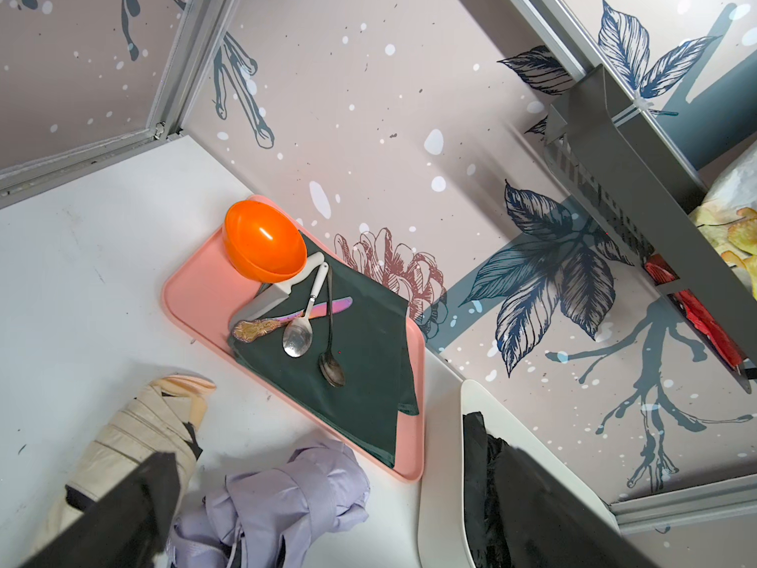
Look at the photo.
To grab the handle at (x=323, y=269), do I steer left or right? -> left
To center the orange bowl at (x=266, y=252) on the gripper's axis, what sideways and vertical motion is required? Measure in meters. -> left by 0.095 m, then down by 0.088 m
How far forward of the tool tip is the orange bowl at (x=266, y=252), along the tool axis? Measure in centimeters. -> 34.5 cm
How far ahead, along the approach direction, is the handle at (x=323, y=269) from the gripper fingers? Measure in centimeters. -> 40.9 cm
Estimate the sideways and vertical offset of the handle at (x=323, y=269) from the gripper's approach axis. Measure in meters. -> left by 0.025 m, then down by 0.143 m
